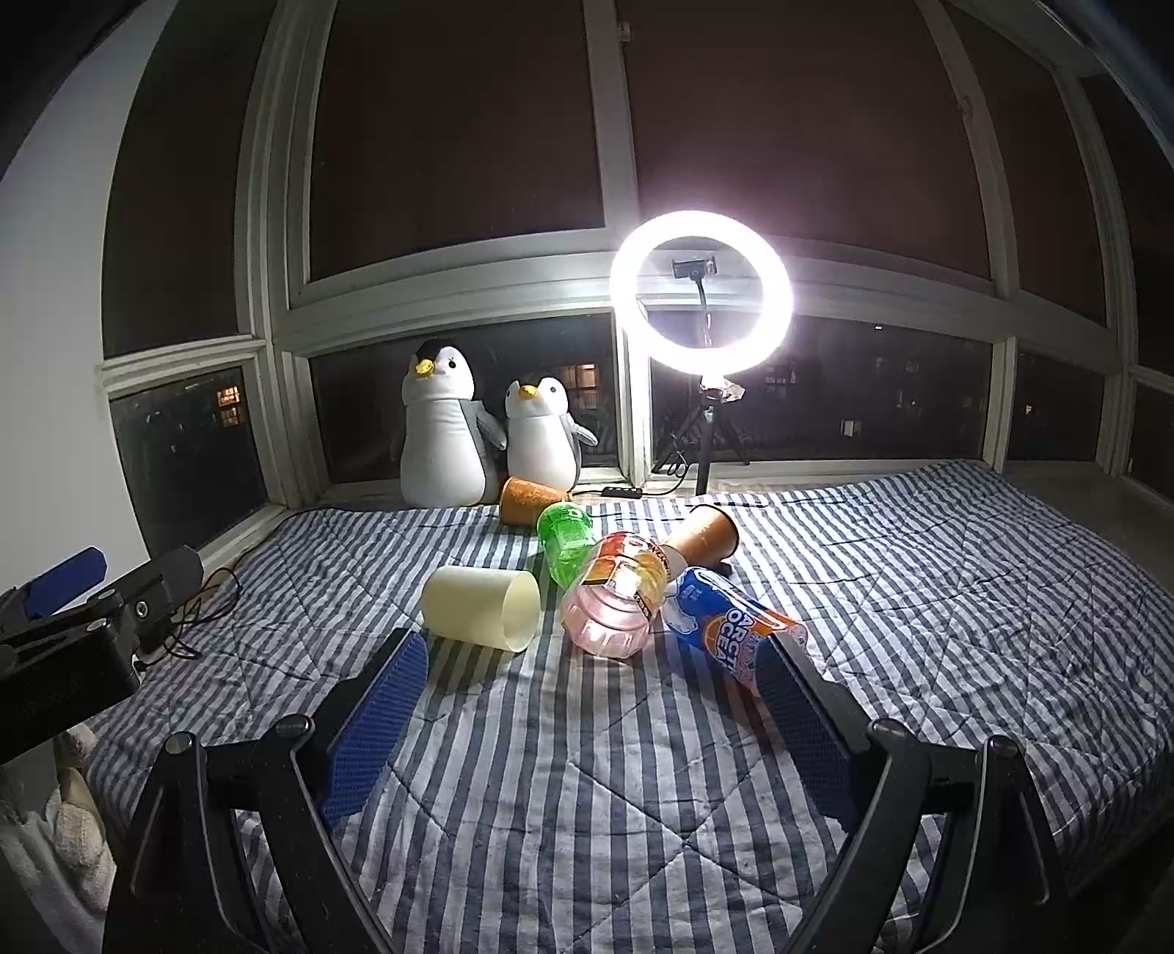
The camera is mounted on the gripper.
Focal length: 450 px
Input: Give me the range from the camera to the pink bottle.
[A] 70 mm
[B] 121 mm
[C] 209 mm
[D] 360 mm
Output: [D]
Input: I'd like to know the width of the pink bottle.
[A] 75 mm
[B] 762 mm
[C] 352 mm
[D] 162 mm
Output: [A]
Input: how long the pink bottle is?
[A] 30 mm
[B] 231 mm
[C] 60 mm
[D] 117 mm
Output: [D]
